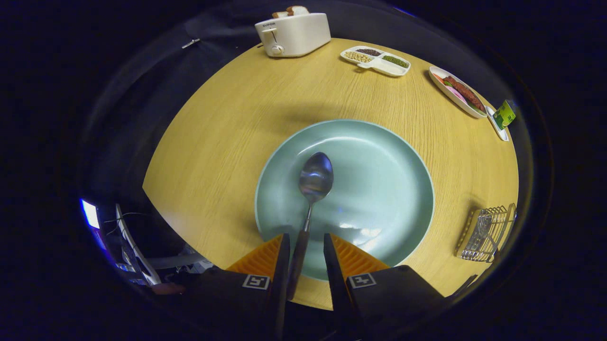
distance from camera to the surface at (238, 127) = 23.6 cm
distance from camera to the surface at (320, 230) = 16.8 cm
distance from camera to the surface at (396, 113) = 20.2 cm
distance from camera to the surface at (426, 206) = 14.0 cm
distance from camera to the surface at (283, 255) = 10.2 cm
